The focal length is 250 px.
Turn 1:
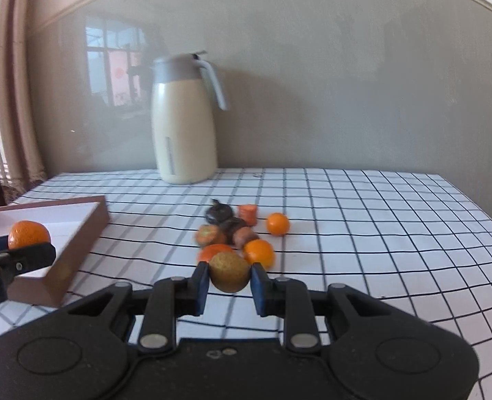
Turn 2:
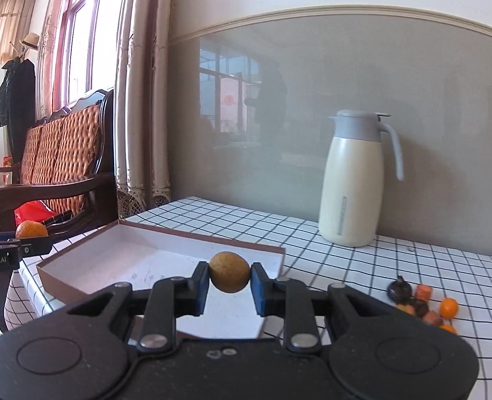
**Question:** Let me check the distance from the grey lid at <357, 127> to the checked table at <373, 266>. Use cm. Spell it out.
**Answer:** Twenty-seven centimetres.

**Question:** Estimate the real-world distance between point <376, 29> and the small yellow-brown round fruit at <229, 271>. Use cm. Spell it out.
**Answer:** Sixty-six centimetres.

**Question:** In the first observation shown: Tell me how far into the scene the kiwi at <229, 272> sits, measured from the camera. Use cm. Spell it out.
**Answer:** Thirteen centimetres.

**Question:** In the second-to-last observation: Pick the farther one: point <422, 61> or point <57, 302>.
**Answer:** Point <422, 61>.

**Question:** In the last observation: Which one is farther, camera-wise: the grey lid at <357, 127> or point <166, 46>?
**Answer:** Point <166, 46>.

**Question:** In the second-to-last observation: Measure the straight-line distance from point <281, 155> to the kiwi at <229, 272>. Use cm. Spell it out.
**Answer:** Fifty-two centimetres.

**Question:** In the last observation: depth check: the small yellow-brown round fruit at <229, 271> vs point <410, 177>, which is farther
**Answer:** Point <410, 177>.

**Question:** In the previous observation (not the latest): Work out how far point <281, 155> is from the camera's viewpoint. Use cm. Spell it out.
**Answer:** Sixty-one centimetres.

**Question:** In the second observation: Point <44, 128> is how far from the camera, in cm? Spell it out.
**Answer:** One hundred thirty centimetres.

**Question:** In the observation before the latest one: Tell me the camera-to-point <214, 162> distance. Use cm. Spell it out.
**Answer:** Fifty-six centimetres.

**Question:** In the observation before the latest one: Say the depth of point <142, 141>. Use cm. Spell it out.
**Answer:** Sixty-five centimetres.

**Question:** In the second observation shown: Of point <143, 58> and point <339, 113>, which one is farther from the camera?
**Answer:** Point <143, 58>.

